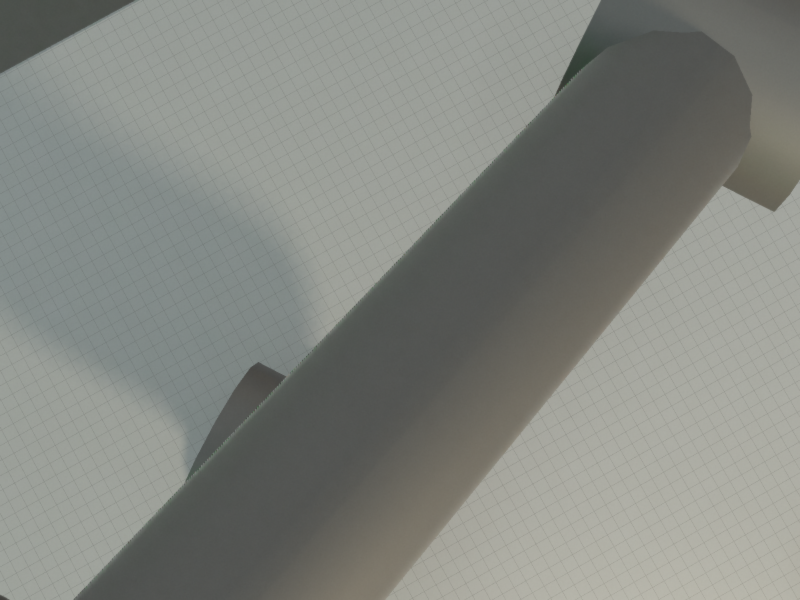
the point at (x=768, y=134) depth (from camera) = 66 cm
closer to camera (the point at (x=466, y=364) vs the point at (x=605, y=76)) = the point at (x=466, y=364)
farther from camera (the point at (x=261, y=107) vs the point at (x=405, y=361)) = the point at (x=261, y=107)
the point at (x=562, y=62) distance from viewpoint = 106 cm
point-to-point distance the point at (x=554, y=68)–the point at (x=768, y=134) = 41 cm
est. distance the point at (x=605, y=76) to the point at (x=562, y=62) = 42 cm
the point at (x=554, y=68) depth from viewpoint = 106 cm
